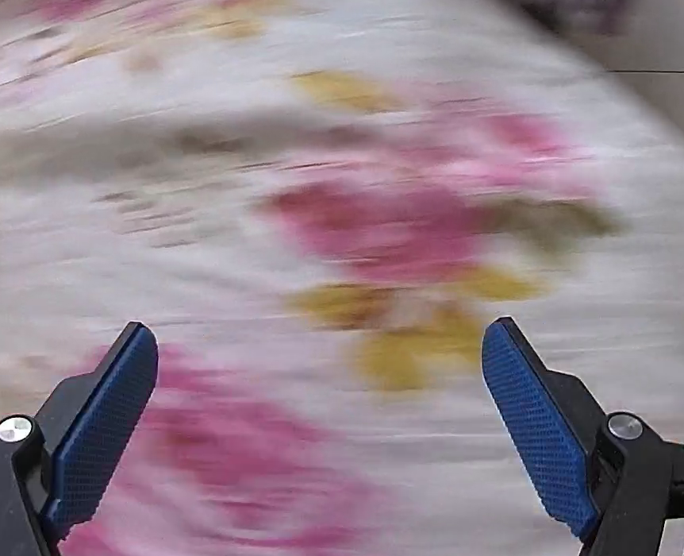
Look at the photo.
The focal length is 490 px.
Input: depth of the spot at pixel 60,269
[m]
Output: Roughly 0.213 m.
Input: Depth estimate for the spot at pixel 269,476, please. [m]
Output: 0.172 m.
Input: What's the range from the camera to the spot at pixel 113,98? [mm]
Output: Roughly 231 mm.
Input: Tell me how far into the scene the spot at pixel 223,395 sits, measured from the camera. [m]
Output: Close to 0.185 m.
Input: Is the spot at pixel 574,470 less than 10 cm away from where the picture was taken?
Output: yes
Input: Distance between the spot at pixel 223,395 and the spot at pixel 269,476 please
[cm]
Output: The distance is about 3.6 cm.
